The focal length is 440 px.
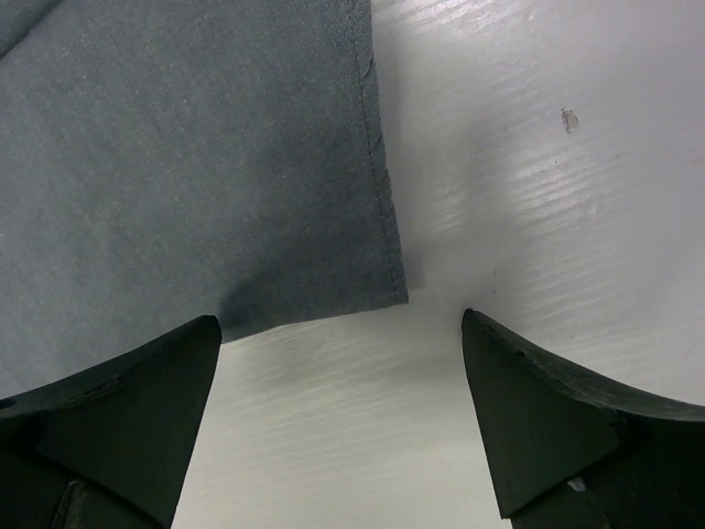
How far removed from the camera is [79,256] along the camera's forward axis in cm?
15.3

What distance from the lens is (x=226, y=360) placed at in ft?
0.546

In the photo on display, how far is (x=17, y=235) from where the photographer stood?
15.2 centimetres

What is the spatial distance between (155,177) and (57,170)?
3.4 cm

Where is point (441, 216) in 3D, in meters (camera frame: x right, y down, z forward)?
(0.027, -0.016, 0.136)

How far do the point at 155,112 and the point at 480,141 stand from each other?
0.319ft

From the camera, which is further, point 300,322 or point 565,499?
point 300,322

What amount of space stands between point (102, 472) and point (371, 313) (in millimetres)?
92

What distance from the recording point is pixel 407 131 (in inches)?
4.98

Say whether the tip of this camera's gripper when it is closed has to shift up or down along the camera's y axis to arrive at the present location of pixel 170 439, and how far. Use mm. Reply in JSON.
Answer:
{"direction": "down", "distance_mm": 24}

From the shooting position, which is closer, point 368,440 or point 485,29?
point 485,29

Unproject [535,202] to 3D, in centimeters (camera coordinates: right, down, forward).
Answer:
(5.5, -2.0, 13.2)

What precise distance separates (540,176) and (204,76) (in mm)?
102

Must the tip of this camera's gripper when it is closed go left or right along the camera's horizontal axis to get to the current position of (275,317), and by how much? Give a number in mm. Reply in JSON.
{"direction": "left", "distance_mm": 23}

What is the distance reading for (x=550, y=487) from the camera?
83 millimetres

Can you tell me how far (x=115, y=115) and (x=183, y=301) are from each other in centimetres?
6.5

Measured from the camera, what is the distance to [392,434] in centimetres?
17.4

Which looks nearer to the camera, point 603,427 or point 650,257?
point 603,427

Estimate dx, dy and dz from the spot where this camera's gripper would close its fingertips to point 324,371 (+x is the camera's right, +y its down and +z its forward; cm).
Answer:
(-0.6, 2.0, 1.5)

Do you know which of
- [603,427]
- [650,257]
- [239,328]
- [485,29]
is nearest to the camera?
[603,427]

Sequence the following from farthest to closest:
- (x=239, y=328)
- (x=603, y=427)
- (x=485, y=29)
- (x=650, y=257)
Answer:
(x=239, y=328), (x=650, y=257), (x=485, y=29), (x=603, y=427)

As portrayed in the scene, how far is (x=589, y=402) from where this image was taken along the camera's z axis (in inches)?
2.83

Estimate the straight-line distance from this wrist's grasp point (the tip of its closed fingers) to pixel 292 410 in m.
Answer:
0.049

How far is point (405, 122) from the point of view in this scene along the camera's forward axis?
0.126m

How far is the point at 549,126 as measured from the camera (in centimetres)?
12.3

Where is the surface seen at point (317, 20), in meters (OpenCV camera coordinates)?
(-0.010, -0.066, 0.116)

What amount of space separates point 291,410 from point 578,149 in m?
0.137
